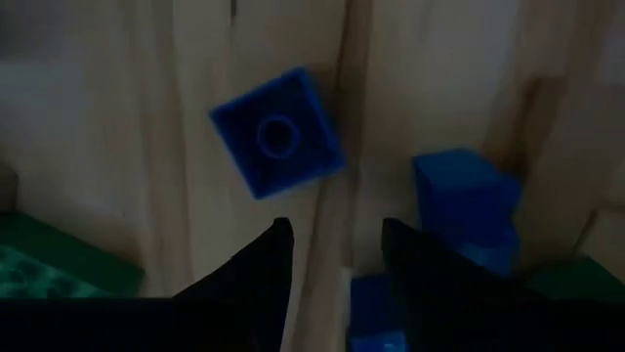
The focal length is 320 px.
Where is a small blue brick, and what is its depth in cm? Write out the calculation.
Location: (271, 123)
Endpoints: (255, 89), (302, 182)
Apparent span = √((302 - 255)² + (182 - 89)²) = 104 px
Actual span ≈ 3.4 cm
Depth = focal length · actual span / apparent span = 320 · 3.4 / 104 = 10.5 cm
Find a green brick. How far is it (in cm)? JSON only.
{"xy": [53, 267], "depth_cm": 13.6}
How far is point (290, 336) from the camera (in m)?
0.157
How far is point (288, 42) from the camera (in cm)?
10.9
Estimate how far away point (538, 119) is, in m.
0.107
